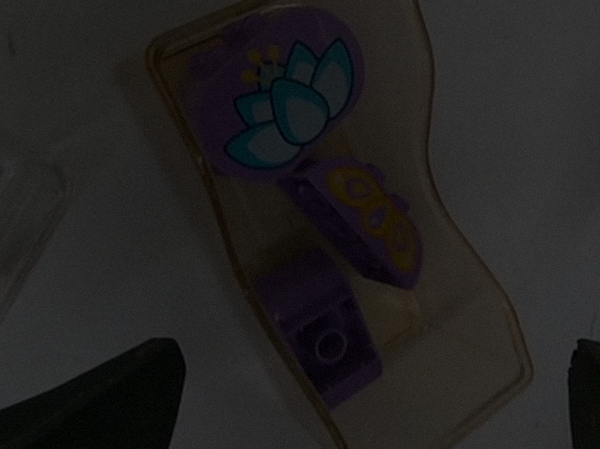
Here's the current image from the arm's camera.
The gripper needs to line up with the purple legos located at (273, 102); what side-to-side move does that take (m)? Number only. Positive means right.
-0.029
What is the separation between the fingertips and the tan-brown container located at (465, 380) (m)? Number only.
0.121
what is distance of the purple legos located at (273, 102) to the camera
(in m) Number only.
0.212
